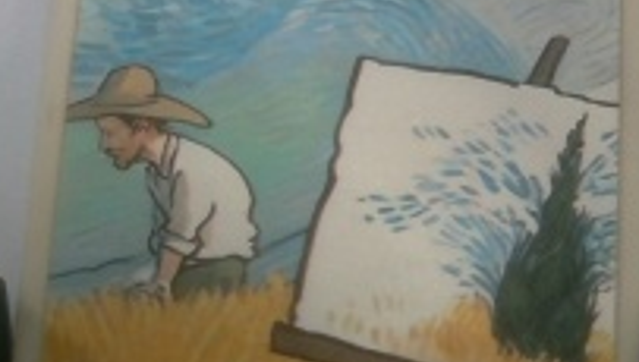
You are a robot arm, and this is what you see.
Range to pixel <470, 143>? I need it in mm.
Somewhere near 87 millimetres.
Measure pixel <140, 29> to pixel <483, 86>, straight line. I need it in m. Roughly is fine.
About 0.04 metres apart.
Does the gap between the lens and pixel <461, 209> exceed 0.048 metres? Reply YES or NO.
YES
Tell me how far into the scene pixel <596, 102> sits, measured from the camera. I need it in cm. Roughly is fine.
Pixel <596, 102> sits about 9 centimetres away.
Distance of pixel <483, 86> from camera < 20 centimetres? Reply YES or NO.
YES
